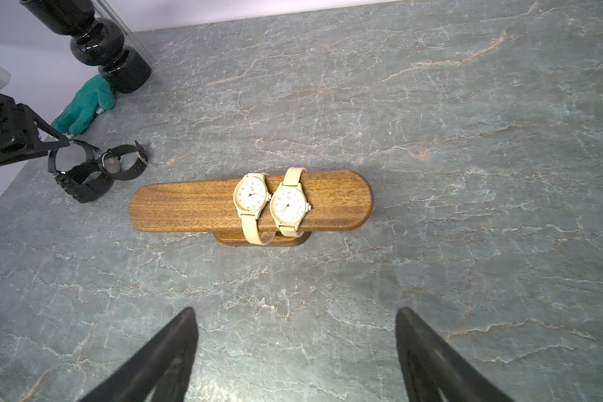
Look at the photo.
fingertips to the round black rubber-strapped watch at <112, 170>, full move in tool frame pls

left 31.3 cm, then down 5.4 cm, then forward 29.9 cm

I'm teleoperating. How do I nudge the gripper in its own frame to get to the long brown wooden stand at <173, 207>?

left 12.5 cm, then down 2.9 cm, then forward 14.0 cm

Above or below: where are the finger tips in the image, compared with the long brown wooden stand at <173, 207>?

below

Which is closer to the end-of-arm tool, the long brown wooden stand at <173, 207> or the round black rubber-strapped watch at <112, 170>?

long brown wooden stand

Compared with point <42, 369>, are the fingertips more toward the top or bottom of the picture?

top

